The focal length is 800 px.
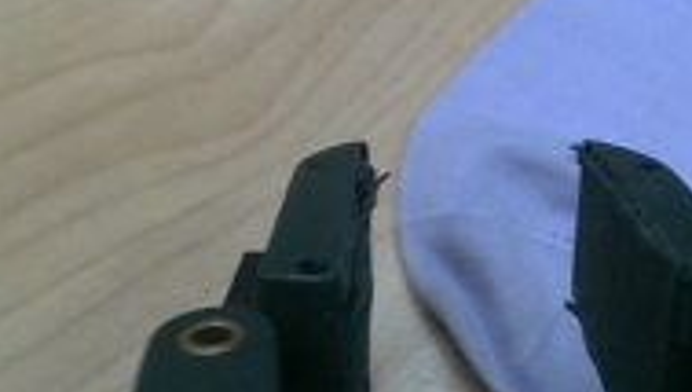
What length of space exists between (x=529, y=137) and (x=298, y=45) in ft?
0.167

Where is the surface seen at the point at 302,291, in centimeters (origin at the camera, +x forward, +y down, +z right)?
(7.5, 0.9, -0.4)

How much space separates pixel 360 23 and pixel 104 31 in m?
0.053

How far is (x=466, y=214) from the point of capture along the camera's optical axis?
0.138 meters

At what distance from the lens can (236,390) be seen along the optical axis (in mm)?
66

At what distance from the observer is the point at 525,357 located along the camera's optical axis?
125mm

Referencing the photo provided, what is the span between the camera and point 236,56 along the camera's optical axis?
162 mm

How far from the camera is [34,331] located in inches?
5.30

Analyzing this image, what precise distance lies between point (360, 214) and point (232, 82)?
7.5cm

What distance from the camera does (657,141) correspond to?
0.147 meters

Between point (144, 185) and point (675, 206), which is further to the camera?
point (144, 185)

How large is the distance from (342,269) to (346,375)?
0.011m

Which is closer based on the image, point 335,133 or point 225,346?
point 225,346

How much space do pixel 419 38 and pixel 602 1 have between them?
0.131 feet

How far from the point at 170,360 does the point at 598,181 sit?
5.2 centimetres

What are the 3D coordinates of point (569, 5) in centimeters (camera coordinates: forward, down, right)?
(16.4, -4.0, 4.7)

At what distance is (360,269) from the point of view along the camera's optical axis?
8.8 centimetres

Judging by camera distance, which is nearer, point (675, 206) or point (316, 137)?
point (675, 206)

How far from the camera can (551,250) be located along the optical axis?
13.3 centimetres

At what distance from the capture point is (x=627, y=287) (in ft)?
0.272

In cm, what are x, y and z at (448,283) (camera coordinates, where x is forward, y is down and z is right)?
(13.3, 1.5, 1.7)
